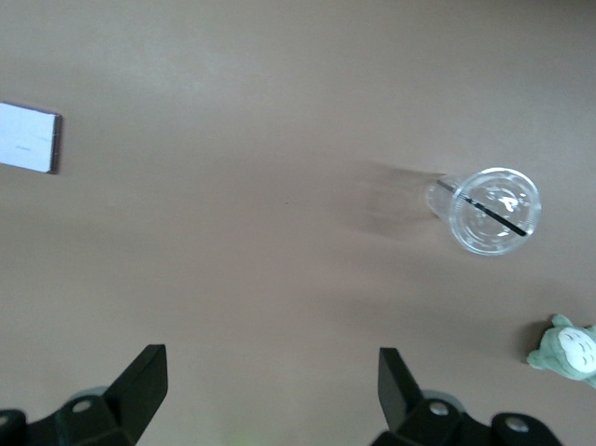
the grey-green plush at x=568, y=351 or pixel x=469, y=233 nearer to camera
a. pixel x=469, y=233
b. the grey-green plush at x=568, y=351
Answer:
a
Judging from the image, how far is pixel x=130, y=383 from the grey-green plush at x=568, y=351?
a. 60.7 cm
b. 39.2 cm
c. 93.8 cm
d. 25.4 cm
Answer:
a
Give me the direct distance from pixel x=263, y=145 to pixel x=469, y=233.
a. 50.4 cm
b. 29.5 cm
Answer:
b
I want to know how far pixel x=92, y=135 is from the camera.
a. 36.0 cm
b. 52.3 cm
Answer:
b
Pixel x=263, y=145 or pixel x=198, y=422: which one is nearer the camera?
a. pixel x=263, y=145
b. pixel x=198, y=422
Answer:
a
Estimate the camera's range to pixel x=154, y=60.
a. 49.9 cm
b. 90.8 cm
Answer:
a
